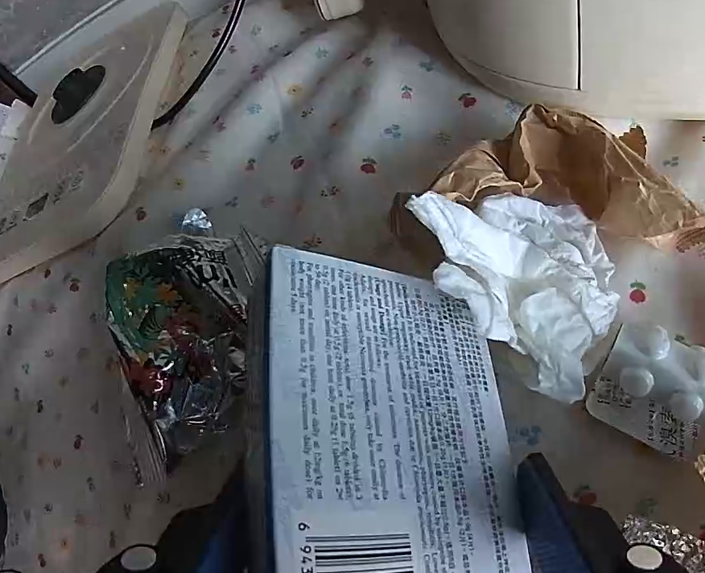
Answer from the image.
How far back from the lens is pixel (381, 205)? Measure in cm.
Looks like 20.3 cm.

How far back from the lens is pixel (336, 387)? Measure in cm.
Looks like 10.5 cm.

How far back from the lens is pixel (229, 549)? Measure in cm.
Looks like 8.8 cm.

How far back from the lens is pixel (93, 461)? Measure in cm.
Looks like 20.9 cm.

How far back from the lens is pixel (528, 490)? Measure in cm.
Looks like 10.5 cm.

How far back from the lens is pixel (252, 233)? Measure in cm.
Looks like 22.5 cm.

